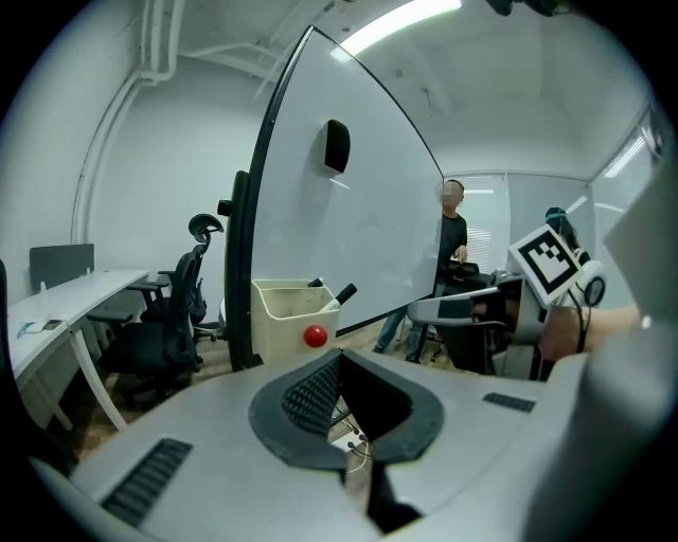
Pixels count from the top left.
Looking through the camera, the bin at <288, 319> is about 7 in away.
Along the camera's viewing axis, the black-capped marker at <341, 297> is 10 in out.
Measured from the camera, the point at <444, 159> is 77 in away.
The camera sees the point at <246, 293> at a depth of 9 in.
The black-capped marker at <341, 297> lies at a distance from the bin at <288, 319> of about 4 in.
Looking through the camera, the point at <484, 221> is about 65 in away.
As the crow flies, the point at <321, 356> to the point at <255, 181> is 10 in.
